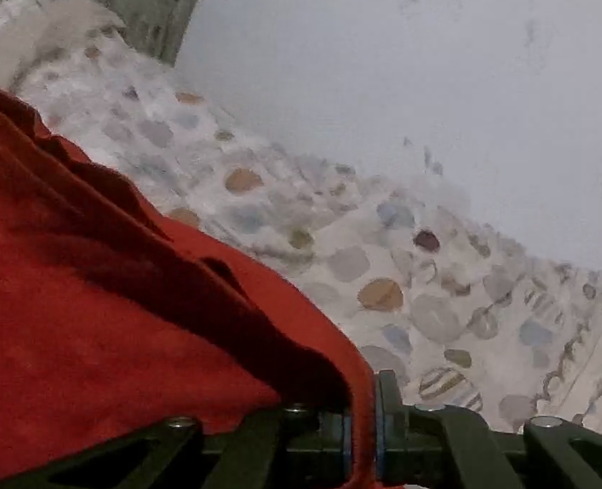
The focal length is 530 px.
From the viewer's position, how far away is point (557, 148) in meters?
1.397

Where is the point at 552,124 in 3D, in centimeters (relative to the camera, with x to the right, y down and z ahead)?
(71.7, -35.2, 139.9)

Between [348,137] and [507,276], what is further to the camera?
[348,137]

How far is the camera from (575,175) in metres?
1.380

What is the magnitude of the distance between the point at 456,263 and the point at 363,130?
3.289 feet

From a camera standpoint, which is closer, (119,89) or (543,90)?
(119,89)

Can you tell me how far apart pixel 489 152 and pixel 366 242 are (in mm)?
899

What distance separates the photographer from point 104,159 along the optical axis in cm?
79.4

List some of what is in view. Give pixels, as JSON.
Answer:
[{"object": "red garment", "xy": [71, 327]}]

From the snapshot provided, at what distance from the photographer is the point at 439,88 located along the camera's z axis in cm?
156.4

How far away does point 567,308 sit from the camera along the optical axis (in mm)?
796

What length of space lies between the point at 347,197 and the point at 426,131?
84.4 cm

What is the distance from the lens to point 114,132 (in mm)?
860

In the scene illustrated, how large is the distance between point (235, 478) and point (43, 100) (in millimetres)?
1056

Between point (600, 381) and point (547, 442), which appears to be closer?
point (547, 442)

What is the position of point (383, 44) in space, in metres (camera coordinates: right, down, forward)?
(0.256, -0.653, 1.643)

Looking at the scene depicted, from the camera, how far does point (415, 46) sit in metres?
1.587

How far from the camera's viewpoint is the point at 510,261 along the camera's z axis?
0.880 m
